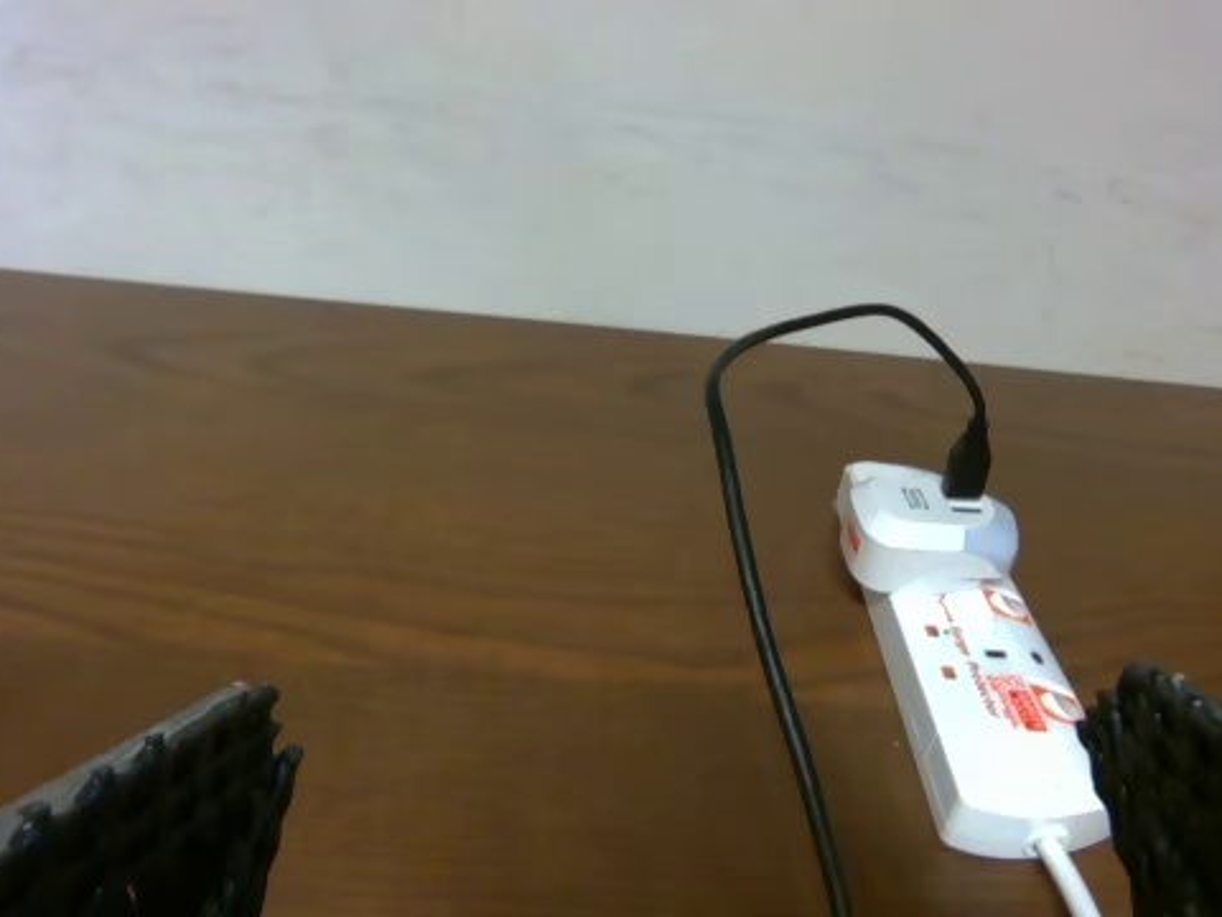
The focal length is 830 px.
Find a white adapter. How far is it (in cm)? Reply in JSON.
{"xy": [933, 546], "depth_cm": 34.4}
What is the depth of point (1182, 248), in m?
0.597
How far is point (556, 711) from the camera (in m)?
0.305
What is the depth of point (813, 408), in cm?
53.4
